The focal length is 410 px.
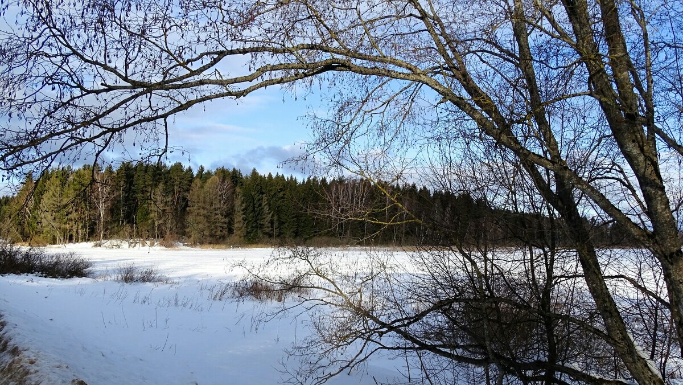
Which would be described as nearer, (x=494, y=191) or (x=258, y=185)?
(x=494, y=191)

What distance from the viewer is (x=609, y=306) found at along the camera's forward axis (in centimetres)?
375

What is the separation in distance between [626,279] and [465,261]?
1.53m

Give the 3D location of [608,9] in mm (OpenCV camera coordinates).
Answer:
(2331, -1591, 3605)

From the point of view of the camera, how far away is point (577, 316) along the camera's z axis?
4.53 meters

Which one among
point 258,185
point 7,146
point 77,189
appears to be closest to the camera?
point 7,146

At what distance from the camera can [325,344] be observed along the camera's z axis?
683cm

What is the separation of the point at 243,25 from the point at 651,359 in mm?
5329

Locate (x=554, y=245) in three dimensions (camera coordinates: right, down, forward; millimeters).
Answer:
(2228, 556, 4320)

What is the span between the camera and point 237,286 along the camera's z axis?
13.2m

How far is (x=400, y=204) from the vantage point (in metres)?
4.91

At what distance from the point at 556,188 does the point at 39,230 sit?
5.13 metres

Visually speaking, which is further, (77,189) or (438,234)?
(438,234)

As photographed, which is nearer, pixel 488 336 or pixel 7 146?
pixel 7 146

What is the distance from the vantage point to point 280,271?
15.7 meters

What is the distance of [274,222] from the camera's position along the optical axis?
4378cm

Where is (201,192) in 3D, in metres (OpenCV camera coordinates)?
(-6.47, -0.01, 19.12)

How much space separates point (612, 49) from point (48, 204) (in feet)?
16.4

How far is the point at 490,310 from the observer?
4.68 m

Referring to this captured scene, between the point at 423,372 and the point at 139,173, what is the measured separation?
5.32 m

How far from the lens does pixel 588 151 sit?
158 inches

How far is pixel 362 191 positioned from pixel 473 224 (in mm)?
1456

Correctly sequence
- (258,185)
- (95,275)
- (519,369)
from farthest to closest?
(258,185), (95,275), (519,369)
